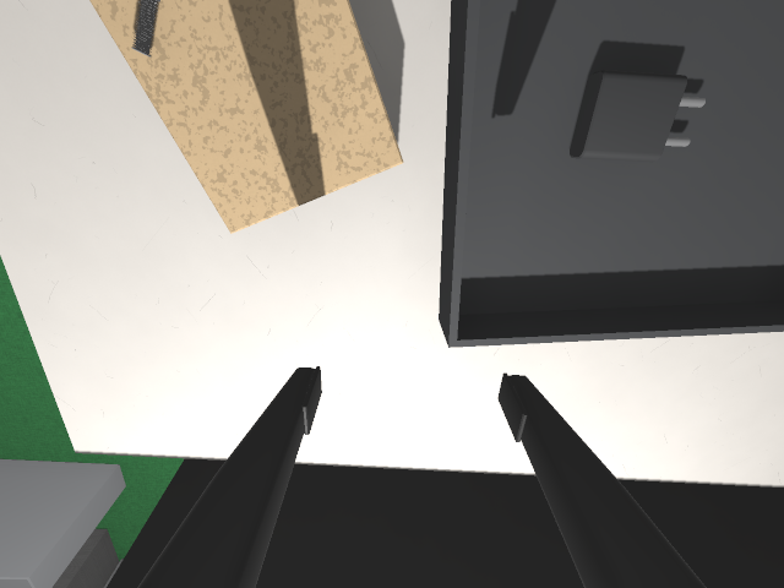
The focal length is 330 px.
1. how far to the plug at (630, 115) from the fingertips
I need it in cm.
Something like 17.4cm.
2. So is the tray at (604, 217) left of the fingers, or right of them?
Hmm, right.
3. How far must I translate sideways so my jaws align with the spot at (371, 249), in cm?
Roughly 2.1cm to the left for the spot at (371, 249).
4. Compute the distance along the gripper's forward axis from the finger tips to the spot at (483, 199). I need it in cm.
9.9cm in the pointing direction.
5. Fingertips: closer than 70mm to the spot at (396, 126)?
no
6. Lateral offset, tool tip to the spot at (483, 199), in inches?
Estimate: 1.8in to the right.
